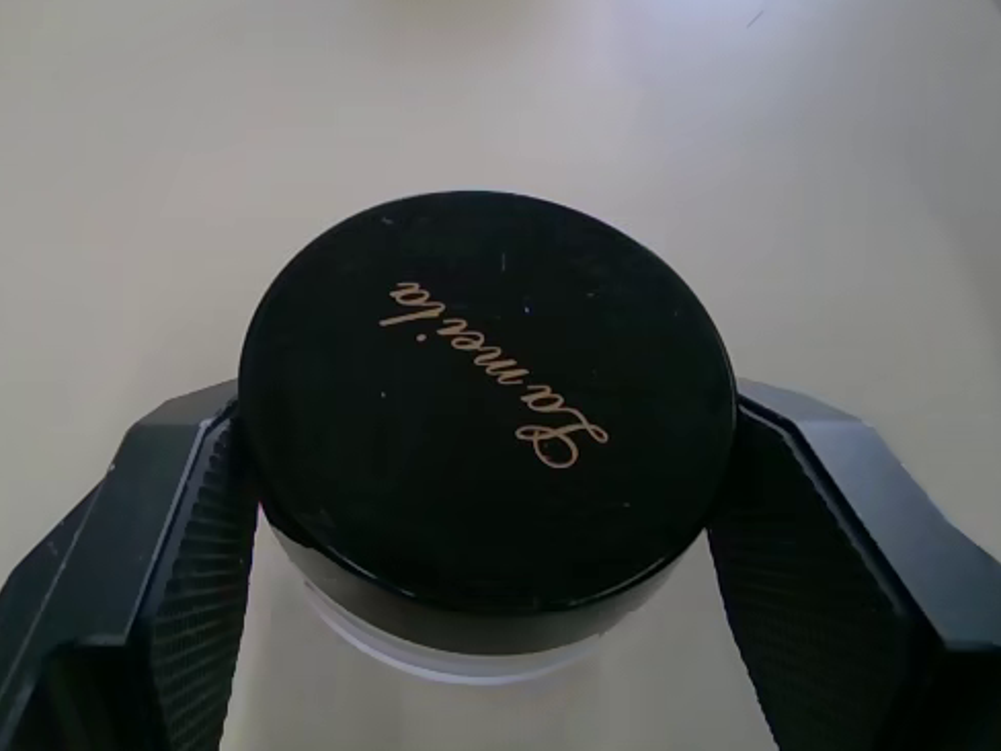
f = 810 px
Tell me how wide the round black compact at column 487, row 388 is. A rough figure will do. Approximately 5cm.
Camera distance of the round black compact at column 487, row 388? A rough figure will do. Around 8cm.
